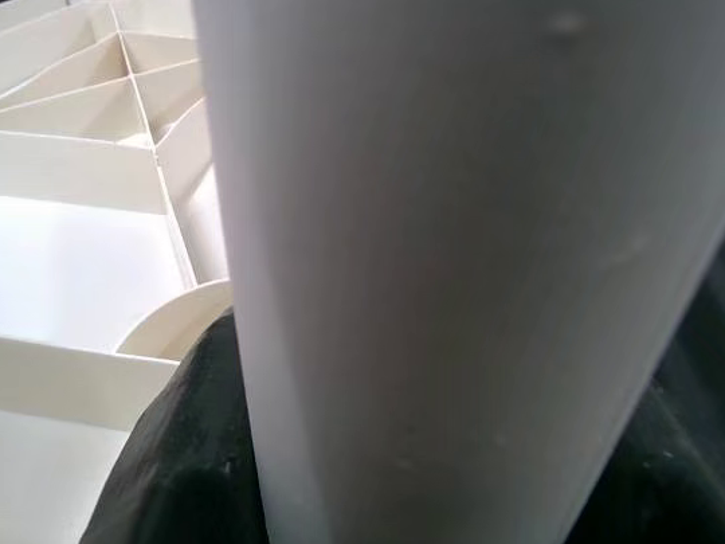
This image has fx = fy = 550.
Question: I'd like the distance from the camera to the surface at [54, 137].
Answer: 21.6 cm.

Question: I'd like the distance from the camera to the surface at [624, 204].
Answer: 4.6 cm.

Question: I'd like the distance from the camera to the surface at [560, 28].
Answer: 3.9 cm.

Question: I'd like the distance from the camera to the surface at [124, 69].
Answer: 33.0 cm.

